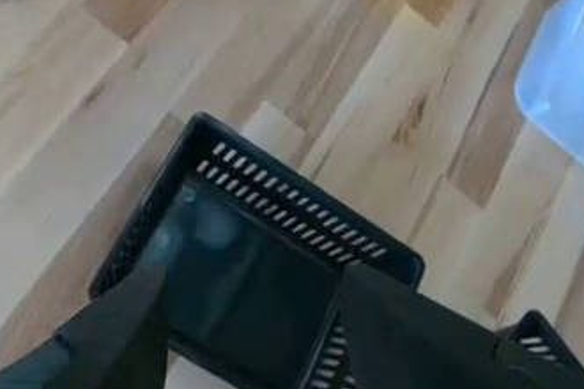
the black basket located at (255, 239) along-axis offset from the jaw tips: 22.3 cm
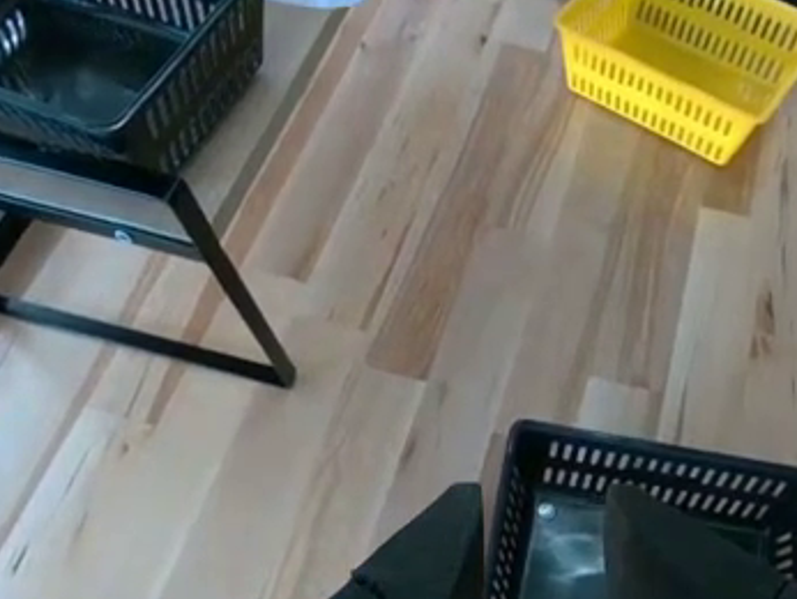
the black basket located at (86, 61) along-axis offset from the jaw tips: 26.4 cm
